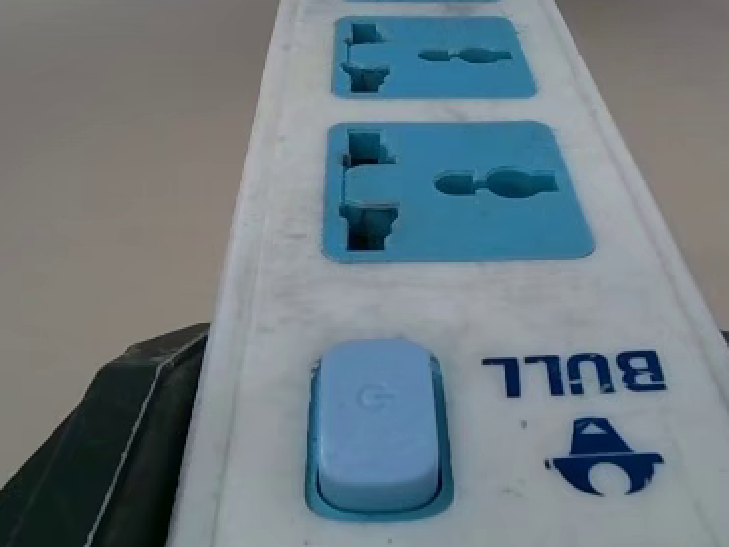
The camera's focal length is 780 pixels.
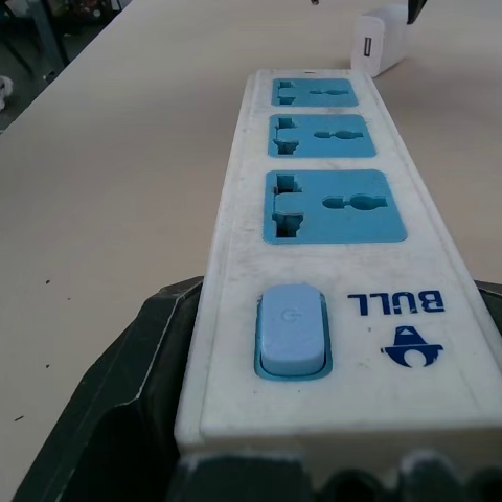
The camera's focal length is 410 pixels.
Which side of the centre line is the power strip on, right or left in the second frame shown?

right

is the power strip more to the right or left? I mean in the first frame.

right

